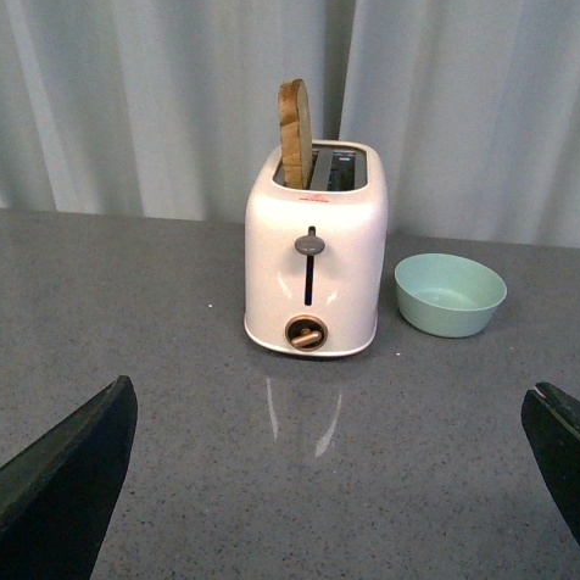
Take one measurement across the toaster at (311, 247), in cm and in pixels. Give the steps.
True size ≈ 12.3 cm
Edge pixels: (245, 247), (384, 249)
Size in pixels = √((384 − 245)² + (249 − 247)²) = 139 px
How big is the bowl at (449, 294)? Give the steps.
True size ≈ 11.5 cm
Edge pixels: (397, 295), (506, 295)
Size in pixels = 506 − 397 = 109 px
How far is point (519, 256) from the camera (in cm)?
70.0
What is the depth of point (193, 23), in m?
0.628
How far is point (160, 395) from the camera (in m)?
0.438
